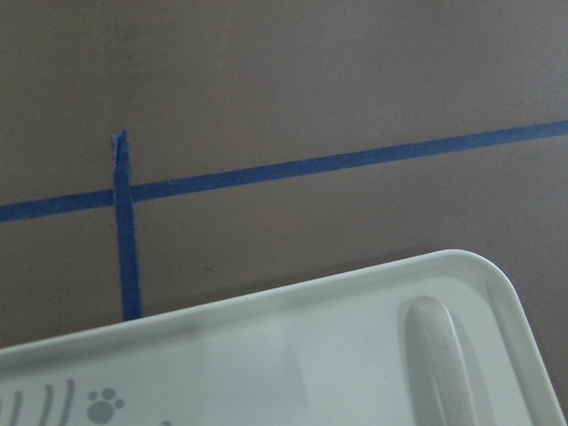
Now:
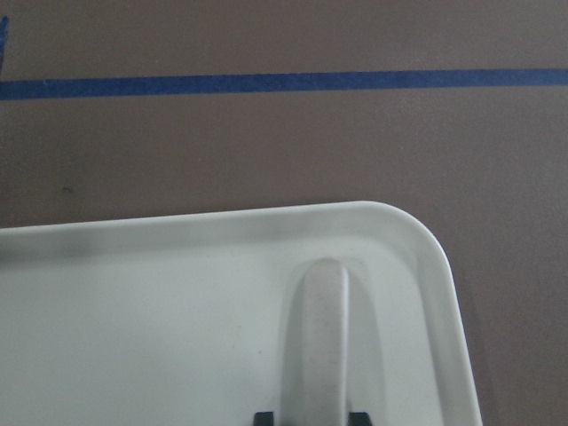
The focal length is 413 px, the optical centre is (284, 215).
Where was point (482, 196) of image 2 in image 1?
[521, 231]
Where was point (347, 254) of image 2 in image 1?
[434, 290]
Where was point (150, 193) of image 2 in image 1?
[275, 263]
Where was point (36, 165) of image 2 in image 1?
[180, 253]
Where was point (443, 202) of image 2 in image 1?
[494, 240]
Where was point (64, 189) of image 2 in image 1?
[207, 270]
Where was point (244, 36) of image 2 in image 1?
[318, 124]
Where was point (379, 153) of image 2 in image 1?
[440, 207]
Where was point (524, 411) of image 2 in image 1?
out of view
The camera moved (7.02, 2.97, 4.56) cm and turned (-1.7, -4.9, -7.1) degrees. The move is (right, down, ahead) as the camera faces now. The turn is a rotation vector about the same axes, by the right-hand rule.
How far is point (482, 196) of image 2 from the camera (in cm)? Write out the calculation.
Same point in image 1: (521, 231)
Lens distortion: small
Without the rotation = (521, 231) rotated by (1.7, 4.9, 7.1) degrees = (567, 252)
Parallax in x = 567 - 482 = 85 px
Pixels from centre = 567 - 284 = 283 px
Depth = (focal length × move right - pixels from centre × move ahead) / parallax = (413 × 7.02 - 283 × 4.56) / 85 = (2899.26 - 1290.48) / 85 = 1608.78 / 85 = 18.9 cm
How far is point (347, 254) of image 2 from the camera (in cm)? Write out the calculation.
Same point in image 1: (434, 290)
Lens distortion: small
Without the rotation = (434, 290) rotated by (1.7, 4.9, 7.1) degrees = (464, 300)
Parallax in x = 464 - 347 = 117 px
Pixels from centre = 464 - 284 = 180 px
Depth = (focal length × move right - pixels from centre × move ahead) / parallax = (413 × 7.02 - 180 × 4.56) / 117 = (2899.26 - 820.8) / 117 = 2078.46 / 117 = 17.8 cm
